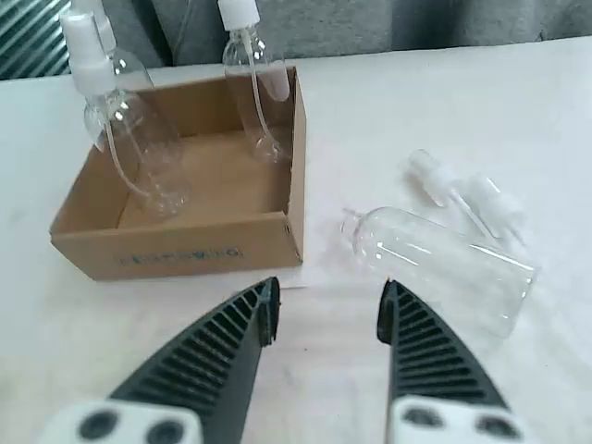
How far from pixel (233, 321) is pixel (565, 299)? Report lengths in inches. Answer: 8.4 inches
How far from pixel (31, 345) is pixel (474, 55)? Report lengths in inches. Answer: 18.3 inches
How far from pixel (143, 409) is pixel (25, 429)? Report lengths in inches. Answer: 9.6 inches
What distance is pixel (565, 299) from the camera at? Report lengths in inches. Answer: 9.4 inches
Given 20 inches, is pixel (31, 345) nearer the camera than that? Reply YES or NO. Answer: YES
